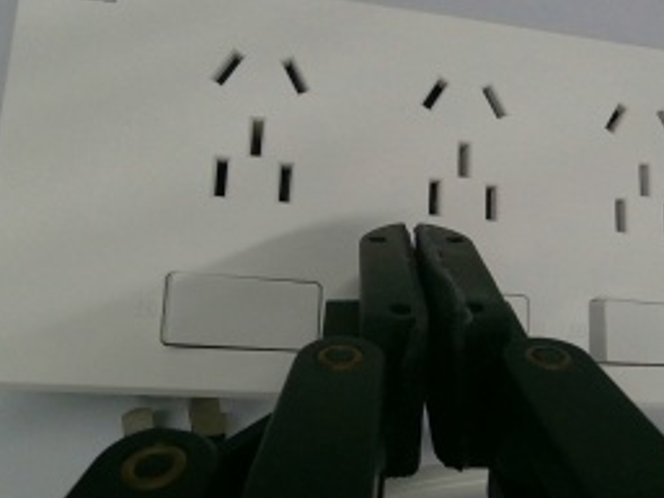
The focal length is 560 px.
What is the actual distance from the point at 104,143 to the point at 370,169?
2.07 inches

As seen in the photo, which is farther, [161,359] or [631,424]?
[161,359]

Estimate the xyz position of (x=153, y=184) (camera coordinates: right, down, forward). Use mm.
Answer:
(-34, -12, 112)

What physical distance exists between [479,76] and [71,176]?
0.087 metres

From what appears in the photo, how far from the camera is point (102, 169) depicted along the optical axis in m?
0.112

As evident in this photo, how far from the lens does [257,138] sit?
11.8 centimetres

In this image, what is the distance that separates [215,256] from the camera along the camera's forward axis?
0.364 feet

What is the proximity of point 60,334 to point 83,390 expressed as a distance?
1.1cm

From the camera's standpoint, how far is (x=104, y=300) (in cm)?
10.7

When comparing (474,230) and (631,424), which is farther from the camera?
(474,230)

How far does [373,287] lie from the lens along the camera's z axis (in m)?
0.083

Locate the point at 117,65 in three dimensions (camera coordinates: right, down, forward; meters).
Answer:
(-0.042, -0.036, 0.116)

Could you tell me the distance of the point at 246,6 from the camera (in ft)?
0.398

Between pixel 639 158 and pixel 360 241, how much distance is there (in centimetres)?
6.9

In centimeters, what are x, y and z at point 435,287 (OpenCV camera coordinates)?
(1.6, 0.6, 8.6)

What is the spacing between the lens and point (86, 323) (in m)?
0.106

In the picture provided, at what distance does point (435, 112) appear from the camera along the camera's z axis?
0.122 meters

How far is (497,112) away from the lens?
12.6 centimetres

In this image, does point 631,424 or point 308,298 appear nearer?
point 631,424

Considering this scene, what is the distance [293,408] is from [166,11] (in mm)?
92
